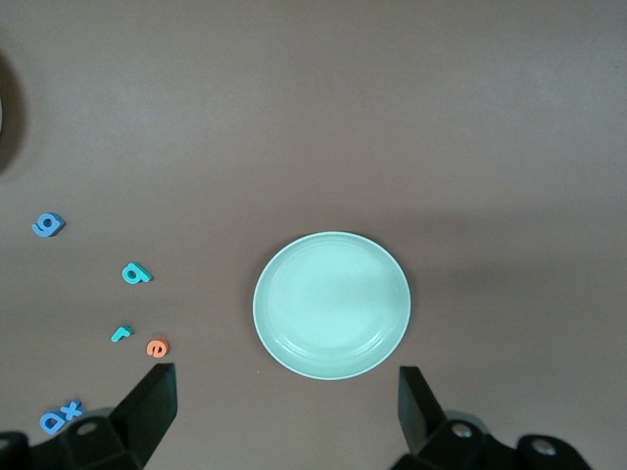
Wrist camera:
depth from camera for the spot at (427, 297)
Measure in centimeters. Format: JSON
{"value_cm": 50.0}
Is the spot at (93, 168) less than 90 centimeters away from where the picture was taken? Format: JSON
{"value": true}
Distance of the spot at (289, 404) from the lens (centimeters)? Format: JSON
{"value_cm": 53.0}
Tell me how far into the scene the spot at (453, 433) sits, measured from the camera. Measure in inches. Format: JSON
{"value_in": 4.0}
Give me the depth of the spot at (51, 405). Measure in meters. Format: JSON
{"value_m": 0.525}
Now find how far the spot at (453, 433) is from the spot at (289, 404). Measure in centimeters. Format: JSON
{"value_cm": 47.1}
